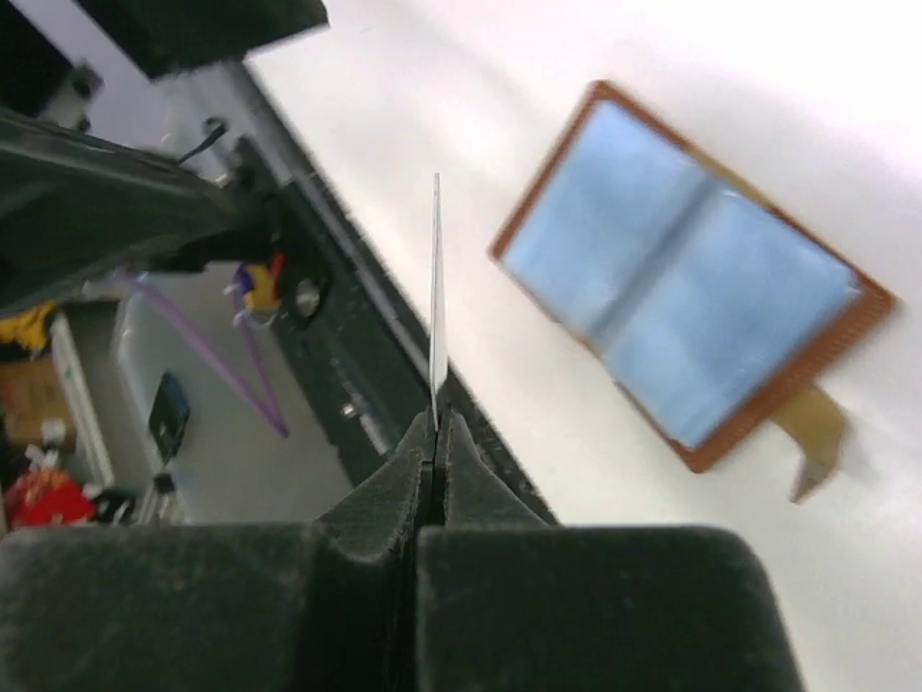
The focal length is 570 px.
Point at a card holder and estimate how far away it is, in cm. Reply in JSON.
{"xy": [712, 306], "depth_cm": 23.3}
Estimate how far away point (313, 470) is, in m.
0.503
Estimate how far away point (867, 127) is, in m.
0.198
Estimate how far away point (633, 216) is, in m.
0.251
